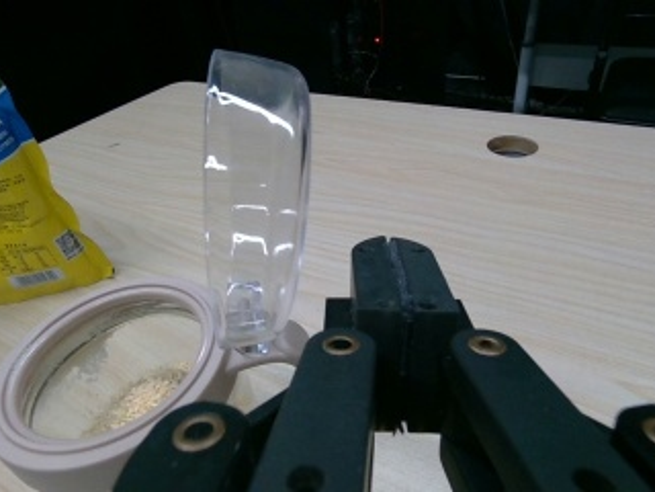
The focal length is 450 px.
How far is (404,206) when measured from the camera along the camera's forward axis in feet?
1.239

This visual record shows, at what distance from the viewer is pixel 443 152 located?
0.446m

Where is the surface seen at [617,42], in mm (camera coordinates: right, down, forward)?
(682, -480, 1006)

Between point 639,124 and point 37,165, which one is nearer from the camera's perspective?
point 37,165

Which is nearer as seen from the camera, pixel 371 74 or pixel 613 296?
pixel 613 296

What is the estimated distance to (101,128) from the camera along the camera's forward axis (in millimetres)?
600

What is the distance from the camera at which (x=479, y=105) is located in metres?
1.828

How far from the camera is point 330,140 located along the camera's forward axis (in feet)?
1.629

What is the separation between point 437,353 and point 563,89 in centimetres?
169.2

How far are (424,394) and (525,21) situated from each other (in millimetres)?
1837

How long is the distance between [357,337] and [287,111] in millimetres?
55

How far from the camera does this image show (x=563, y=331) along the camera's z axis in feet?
0.836

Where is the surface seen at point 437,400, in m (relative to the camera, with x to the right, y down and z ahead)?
(0.020, 0.028, 0.079)

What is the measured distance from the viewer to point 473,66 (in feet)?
6.205

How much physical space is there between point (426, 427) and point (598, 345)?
0.215 metres

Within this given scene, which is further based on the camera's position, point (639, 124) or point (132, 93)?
point (132, 93)

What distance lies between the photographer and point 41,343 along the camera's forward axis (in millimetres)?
165

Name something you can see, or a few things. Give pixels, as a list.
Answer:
- lid [254, 193]
